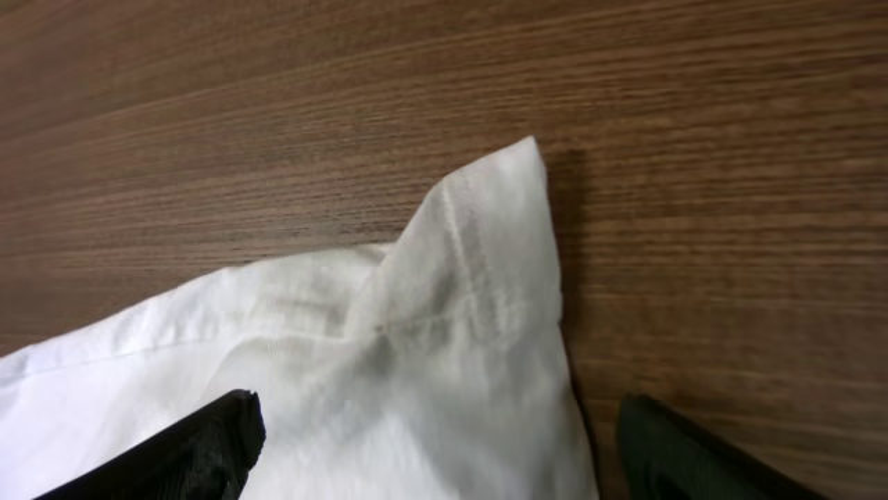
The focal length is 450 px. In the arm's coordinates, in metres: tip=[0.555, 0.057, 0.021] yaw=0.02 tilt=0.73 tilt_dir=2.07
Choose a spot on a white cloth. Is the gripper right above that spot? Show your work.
White cloth: at (390, 340)
Going straight down, the gripper lands at: (478, 399)
Offset right in the image ≈ -0.026 m
Offset up in the image ≈ 0.015 m
Image right, in the arm's axes = (cos(yaw), sin(yaw)) = (cos(0.02), sin(0.02)) = (1.000, 0.020)
Image up, in the arm's axes = (-sin(yaw), cos(yaw)) = (-0.020, 1.000)
Move = offset right × image right + offset up × image up = -0.026 × (1.000, 0.020) + 0.015 × (-0.020, 1.000) = (-0.026, 0.014) m
New position = tip + move = (0.555, 0.057) + (-0.026, 0.014) = (0.529, 0.071) m
Length of the move = √((-0.026)² + 0.014²) = 0.030 m
Lined up (within 0.02 m)? 0.030 ≥ 0.02, so no
